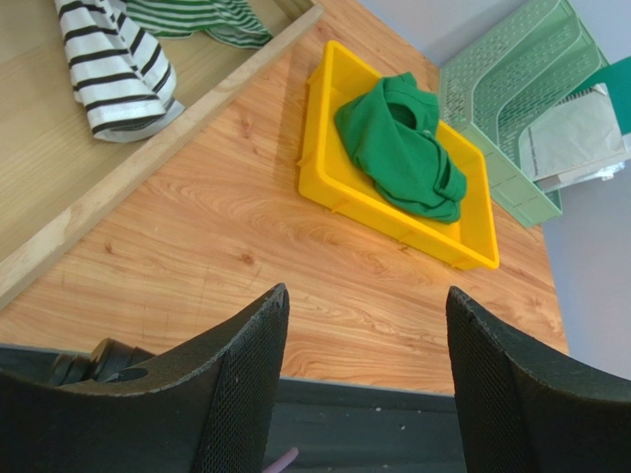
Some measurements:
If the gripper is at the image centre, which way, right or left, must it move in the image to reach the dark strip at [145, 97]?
left

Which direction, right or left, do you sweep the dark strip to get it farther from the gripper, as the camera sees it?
left

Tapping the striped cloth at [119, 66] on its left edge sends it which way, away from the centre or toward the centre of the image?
toward the centre

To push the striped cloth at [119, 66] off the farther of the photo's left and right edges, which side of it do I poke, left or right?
left

